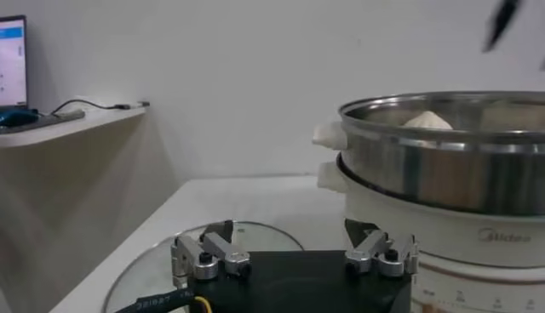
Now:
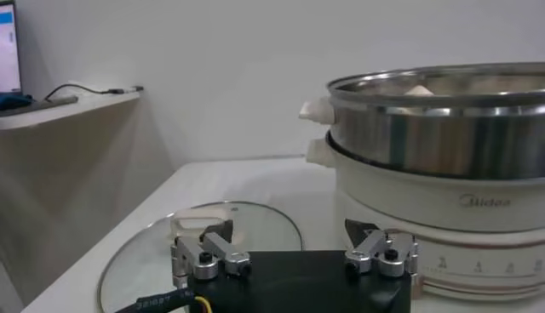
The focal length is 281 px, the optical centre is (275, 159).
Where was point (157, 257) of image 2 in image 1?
[163, 279]
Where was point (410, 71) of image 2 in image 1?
[421, 96]
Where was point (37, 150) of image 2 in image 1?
[39, 163]
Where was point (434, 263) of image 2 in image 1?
[451, 296]
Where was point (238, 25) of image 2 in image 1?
[246, 44]
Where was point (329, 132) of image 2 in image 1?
[340, 156]
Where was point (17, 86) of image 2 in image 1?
[23, 99]
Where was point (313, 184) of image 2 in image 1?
[319, 205]
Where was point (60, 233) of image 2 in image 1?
[57, 247]
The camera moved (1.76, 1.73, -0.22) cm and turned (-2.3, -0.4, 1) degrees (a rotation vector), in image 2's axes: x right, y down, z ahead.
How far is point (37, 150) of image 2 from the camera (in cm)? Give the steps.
Match in image 1: (39, 163)
Lens distortion: small
Without the rotation = (39, 163) rotated by (2.3, 0.4, -1) degrees = (42, 156)
Parallax in y = 156 - 150 = 6 px, too small to triangulate
Estimated depth: about 84.3 cm
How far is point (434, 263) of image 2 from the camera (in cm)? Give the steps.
Match in image 1: (451, 296)
Lens distortion: small
Without the rotation = (451, 296) rotated by (2.3, 0.4, -1) degrees = (453, 280)
Parallax in x = 453 - 434 = 19 px
Pixels from centre = 453 - 275 = 178 px
Depth = (focal length * move right - pixels from centre * move ahead) / parallax = (281 * 1.76 - 178 * (-0.22)) / 19 = (494.56 - (-39.16)) / 19 = 533.72 / 19 = 28.1 cm
